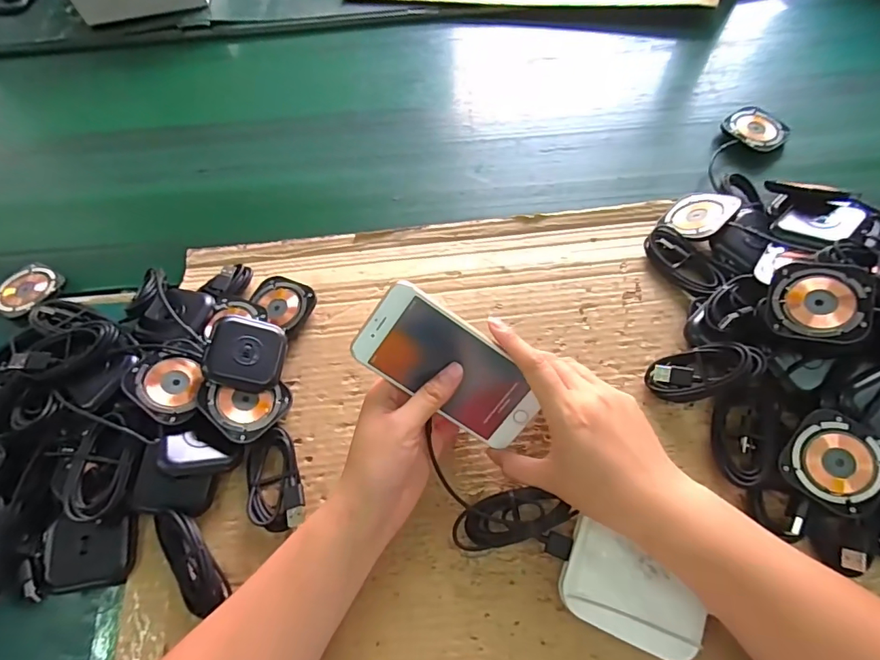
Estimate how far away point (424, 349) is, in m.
0.324
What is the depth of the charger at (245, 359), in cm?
37.9
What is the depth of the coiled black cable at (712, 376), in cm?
36.5
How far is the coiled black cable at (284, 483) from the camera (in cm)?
36.0
